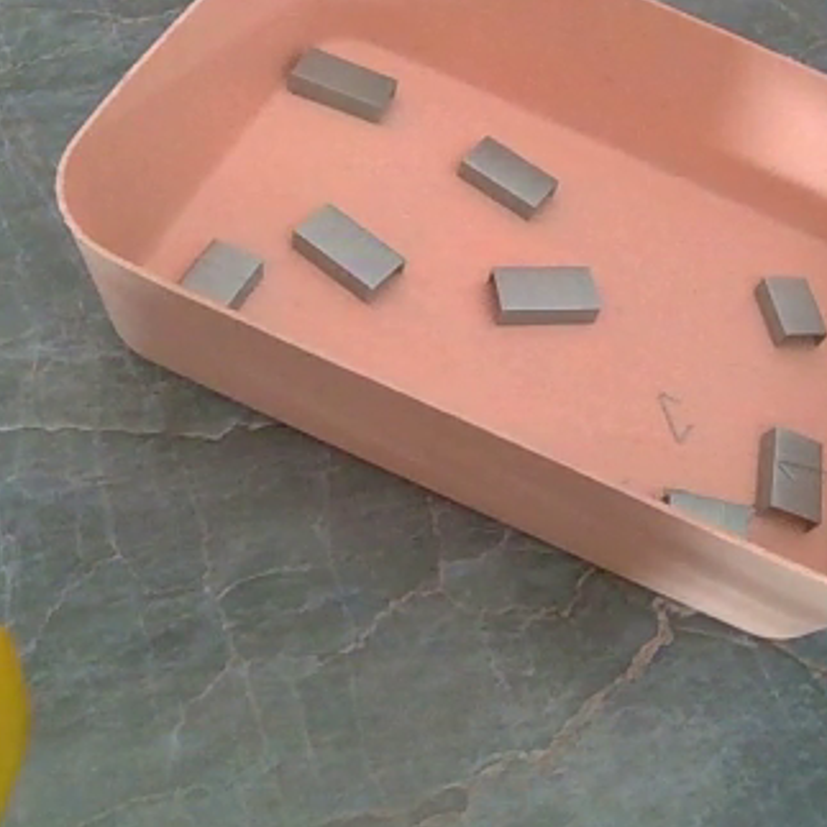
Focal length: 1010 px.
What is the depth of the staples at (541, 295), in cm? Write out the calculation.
Physical span ~ 2.6 cm
Endpoints: (495, 295), (600, 295)
Span in the image = 600 - 495 = 105 px
Depth = focal length * physical span / span in the image = 1010 * 2.6 / 105 = 25.0 cm
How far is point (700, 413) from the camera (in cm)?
23.3
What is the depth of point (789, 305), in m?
0.252
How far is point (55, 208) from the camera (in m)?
0.230
